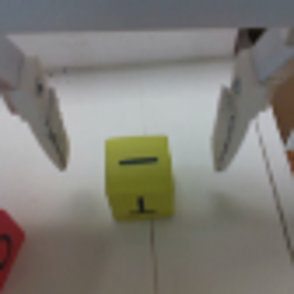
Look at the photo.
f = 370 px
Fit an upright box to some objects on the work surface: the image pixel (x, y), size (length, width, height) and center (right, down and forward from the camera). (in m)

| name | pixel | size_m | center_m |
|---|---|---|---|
| yellow cube | [138, 169] | [0.035, 0.034, 0.036] | [-0.004, 0.019, 0.207] |

